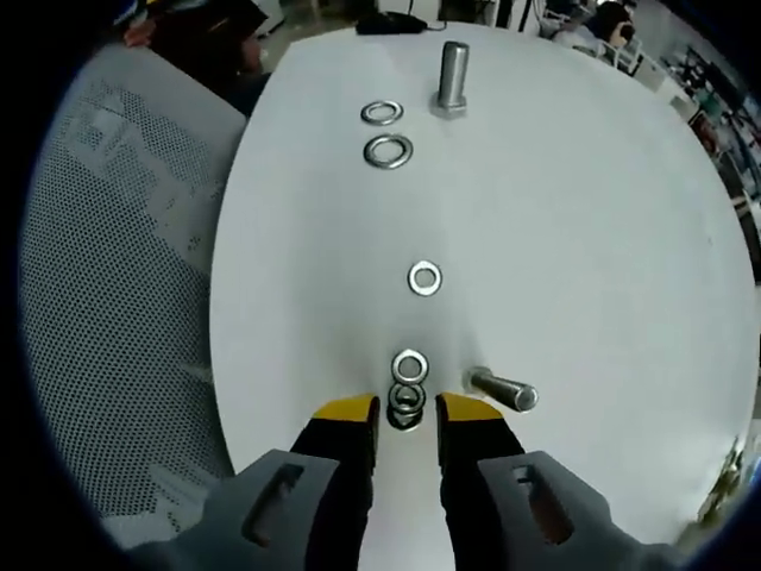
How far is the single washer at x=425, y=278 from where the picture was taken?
It's about 13.8 cm away.
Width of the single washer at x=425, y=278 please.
It's about 1.8 cm across.
